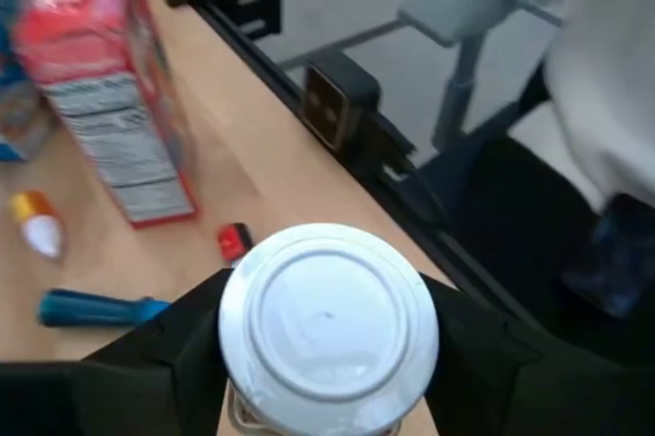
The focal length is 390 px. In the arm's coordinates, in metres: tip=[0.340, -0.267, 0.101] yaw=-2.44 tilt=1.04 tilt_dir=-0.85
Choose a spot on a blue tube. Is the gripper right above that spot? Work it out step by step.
Blue tube: at (97, 310)
Where the gripper would land: (319, 289)
Offset right in the image ≈ -0.107 m
Offset up in the image ≈ 0.035 m (as if seen from straight overhead; perspective puts the point's pixel below the landing spot)
Image right, in the arm's axes = (cos(yaw), sin(yaw)) = (cos(-2.44), sin(-2.44)) = (-0.764, -0.645)
Image up, in the arm's axes = (-sin(yaw), cos(yaw)) = (0.645, -0.764)
Move = offset right · image right + offset up · image up = -0.107 · (-0.764, -0.645) + 0.035 · (0.645, -0.764) = (0.104, 0.042) m
New position = tip + move = (0.340, -0.267) + (0.104, 0.042) = (0.444, -0.225) m
Distance to move = √(0.104² + 0.042²) = 0.112 m
Lined up (within 0.02 m)? 0.112 ≥ 0.02, so no
